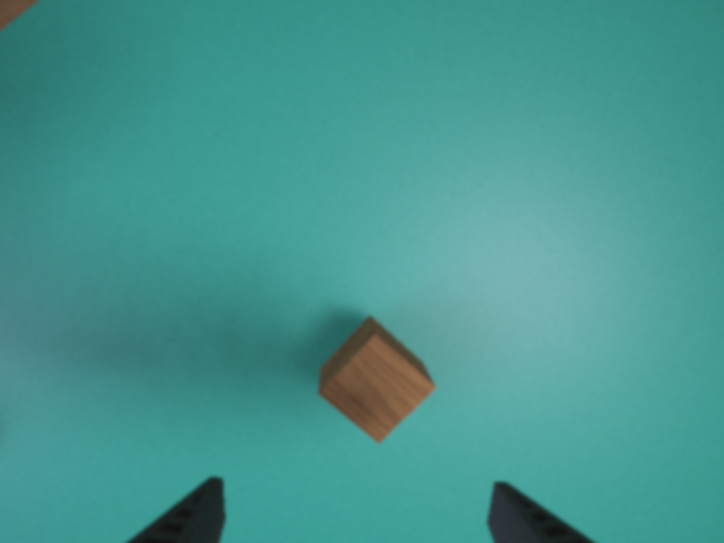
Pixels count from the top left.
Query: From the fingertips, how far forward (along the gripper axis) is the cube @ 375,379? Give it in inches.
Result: Approximately 2.2 in
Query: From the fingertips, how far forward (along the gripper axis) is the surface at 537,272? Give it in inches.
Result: Approximately 3.4 in
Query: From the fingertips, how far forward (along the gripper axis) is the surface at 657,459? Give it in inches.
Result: Approximately 3.5 in
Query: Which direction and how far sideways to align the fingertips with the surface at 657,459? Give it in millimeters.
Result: Right 167 mm
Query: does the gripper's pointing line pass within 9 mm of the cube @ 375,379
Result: Nope
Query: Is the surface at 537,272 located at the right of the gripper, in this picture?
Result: Yep
